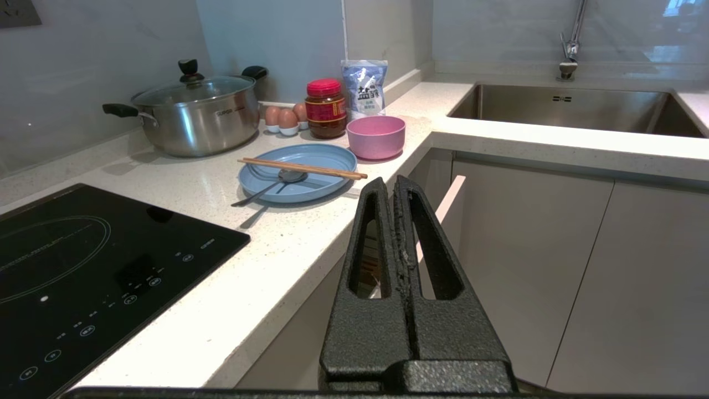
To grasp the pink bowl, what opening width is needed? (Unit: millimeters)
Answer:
From the image, the width of the pink bowl is estimated at 107 millimetres.
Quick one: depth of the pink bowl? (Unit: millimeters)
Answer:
From the lens, the pink bowl is about 669 millimetres away.
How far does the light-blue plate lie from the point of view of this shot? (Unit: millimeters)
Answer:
The depth of the light-blue plate is 701 millimetres.
